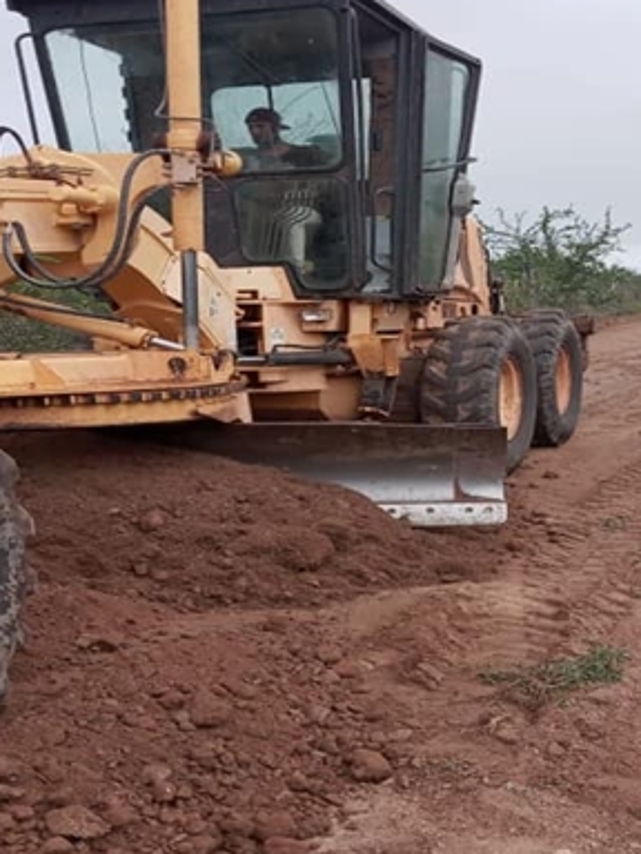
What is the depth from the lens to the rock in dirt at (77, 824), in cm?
304.3
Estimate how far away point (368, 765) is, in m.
3.547
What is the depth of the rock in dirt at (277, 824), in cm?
318.2
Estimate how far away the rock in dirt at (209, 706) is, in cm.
370.2
